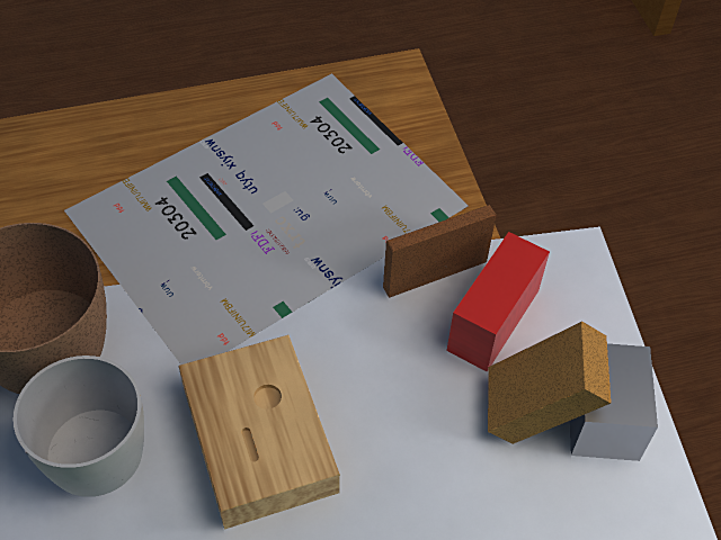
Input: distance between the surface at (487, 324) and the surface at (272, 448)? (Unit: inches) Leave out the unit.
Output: 7.5
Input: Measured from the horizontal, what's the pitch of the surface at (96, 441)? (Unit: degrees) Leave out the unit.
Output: 0
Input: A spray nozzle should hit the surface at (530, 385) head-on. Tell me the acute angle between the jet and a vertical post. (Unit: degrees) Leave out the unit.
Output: 52
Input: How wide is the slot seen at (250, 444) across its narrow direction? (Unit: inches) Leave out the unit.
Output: 0.3
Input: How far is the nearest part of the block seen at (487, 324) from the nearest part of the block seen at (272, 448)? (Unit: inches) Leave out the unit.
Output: 4.9
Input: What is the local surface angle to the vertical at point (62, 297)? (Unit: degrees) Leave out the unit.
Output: 89
